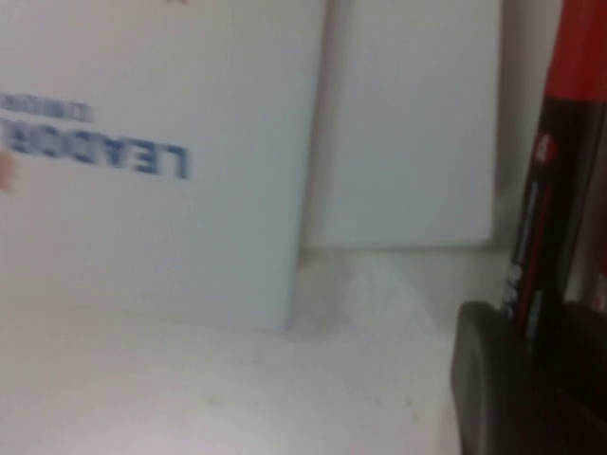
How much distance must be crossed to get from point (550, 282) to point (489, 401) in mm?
46

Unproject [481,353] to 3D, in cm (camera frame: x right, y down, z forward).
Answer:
(2.9, 1.9, 9.1)

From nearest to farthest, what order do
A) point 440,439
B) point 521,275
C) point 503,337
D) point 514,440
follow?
point 514,440, point 503,337, point 521,275, point 440,439

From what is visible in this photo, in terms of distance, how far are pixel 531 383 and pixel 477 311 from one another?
2.6 centimetres

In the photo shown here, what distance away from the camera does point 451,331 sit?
0.471ft

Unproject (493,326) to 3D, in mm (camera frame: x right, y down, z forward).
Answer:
(34, 16, 98)

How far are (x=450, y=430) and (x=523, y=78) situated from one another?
0.092m

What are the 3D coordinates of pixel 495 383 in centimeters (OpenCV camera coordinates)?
(2.8, 2.1, 8.1)

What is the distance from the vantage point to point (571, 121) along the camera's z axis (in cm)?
10.8

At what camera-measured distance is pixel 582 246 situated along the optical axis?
131 millimetres

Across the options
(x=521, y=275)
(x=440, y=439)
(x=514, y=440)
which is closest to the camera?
(x=514, y=440)

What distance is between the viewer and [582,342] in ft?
0.336

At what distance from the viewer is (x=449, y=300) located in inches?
5.55

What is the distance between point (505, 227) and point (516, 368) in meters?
0.055

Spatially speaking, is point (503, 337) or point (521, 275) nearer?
point (503, 337)

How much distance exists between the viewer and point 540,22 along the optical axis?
118mm

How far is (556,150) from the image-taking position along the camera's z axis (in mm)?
109

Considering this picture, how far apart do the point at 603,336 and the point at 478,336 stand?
0.83 inches

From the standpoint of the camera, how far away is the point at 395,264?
13.9cm

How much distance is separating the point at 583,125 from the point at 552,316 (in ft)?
0.122

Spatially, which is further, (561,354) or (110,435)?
(110,435)

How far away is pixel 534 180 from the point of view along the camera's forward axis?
0.372 feet
